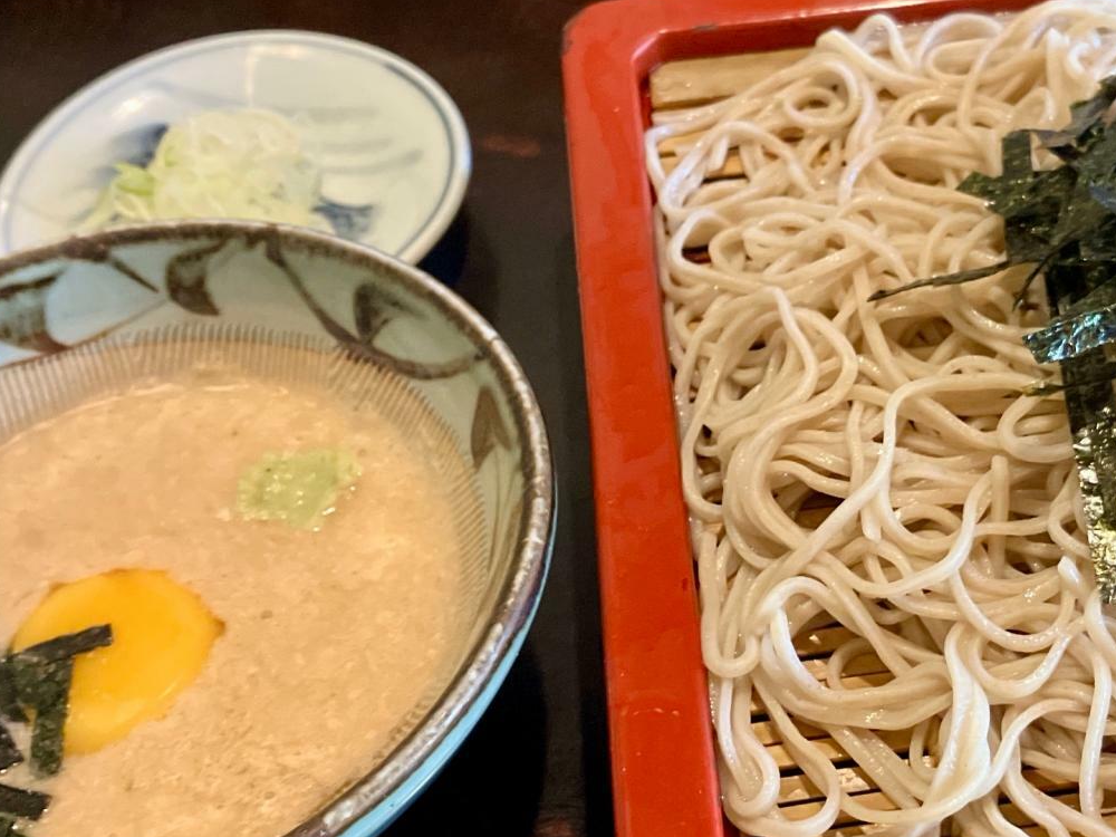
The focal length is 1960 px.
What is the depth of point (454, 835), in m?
0.34
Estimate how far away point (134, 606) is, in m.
0.33
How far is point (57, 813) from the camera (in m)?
0.31
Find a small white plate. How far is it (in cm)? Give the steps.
Location: (275, 70)
Opposite edges: (16, 151), (462, 128)
Size in the image = √((462 − 16)² + (151 − 128)²) = 447 px
True size ≈ 9.8 cm
Depth = focal length × true size / size in the image = 1960 × 9.8 / 447 = 43.0 cm
